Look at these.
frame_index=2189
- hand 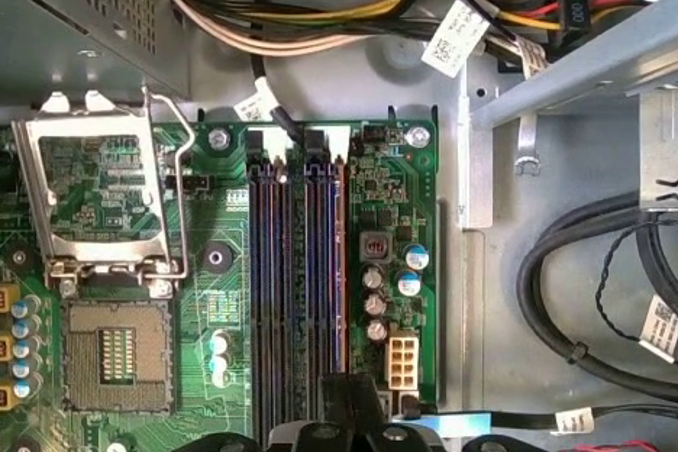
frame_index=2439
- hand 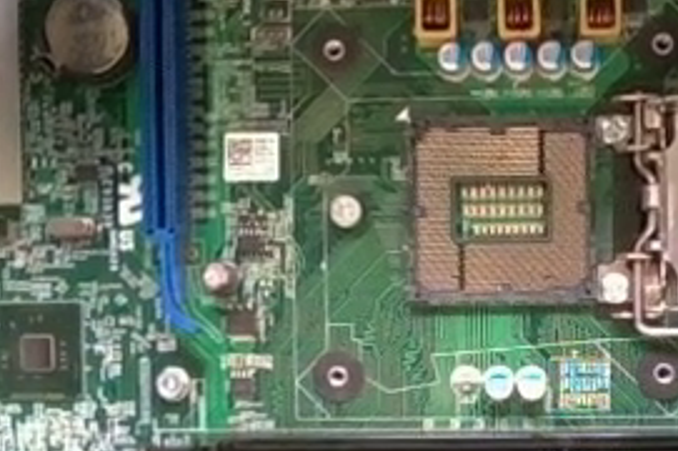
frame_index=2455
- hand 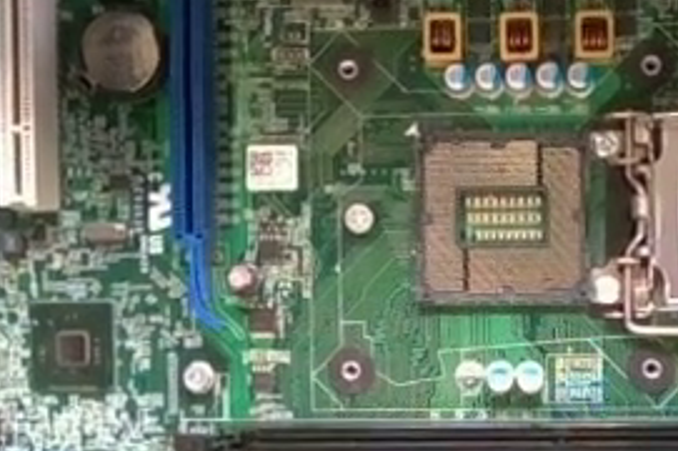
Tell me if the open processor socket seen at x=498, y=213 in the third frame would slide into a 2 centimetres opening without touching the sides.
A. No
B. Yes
A.
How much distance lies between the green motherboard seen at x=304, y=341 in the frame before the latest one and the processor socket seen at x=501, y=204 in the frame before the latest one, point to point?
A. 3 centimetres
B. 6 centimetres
B.
